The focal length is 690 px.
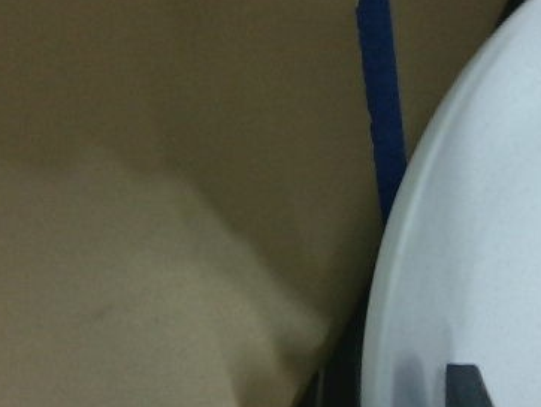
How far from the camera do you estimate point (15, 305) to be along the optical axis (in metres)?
0.175

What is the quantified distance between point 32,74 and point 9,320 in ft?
0.199

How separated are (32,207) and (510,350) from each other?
12.2cm

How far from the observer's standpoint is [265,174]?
182 millimetres

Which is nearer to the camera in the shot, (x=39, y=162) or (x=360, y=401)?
(x=360, y=401)

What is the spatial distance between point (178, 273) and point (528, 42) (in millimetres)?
104

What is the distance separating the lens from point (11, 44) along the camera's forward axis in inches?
5.96

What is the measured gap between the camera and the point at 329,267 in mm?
200

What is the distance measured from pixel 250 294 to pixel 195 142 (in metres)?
0.047

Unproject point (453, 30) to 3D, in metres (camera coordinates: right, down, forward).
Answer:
(0.050, -0.047, 0.183)

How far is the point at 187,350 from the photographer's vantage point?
19.5 centimetres

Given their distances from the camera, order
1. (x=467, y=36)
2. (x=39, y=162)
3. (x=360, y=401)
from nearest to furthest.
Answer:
1. (x=360, y=401)
2. (x=39, y=162)
3. (x=467, y=36)

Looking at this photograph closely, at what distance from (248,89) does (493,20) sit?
2.86 inches

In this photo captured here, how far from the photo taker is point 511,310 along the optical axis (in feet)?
0.572

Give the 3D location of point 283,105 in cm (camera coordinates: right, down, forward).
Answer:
(0.3, -2.5, 17.6)

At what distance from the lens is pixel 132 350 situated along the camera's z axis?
19.0cm

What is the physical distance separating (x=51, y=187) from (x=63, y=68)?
1.11 inches

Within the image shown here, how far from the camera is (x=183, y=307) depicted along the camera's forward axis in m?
0.190

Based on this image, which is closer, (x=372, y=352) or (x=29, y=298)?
(x=372, y=352)

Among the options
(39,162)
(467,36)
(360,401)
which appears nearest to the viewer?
(360,401)

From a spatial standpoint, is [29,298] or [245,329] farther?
[245,329]

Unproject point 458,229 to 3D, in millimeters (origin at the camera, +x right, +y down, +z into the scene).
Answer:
(43, 6, 158)

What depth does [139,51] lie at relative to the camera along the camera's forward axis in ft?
0.525
